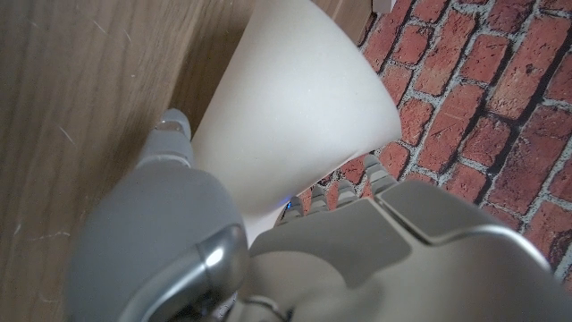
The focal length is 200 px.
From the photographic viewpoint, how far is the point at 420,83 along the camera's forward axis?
1.477ft

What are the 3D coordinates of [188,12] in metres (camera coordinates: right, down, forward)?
(-0.076, -0.114, 0.161)

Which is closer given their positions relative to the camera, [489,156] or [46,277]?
[46,277]

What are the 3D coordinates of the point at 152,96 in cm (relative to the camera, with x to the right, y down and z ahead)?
(-10.7, -5.3, 16.5)

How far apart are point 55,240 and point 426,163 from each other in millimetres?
561

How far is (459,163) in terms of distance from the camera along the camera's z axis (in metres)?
0.408

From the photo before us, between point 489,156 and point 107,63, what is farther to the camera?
point 489,156

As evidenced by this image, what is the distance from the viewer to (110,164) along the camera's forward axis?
0.159 meters

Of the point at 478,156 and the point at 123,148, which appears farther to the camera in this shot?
the point at 478,156

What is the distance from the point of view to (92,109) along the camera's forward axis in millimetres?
137

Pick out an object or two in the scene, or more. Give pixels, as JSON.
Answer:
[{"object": "foam", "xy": [295, 116]}]

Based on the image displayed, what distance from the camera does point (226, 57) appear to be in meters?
0.208

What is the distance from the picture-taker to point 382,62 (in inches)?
19.29

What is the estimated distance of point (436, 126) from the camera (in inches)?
16.95

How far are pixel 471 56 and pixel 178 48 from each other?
0.560 meters

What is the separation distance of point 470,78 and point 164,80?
1.841 ft

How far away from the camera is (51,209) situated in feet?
0.460

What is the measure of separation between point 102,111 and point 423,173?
524mm
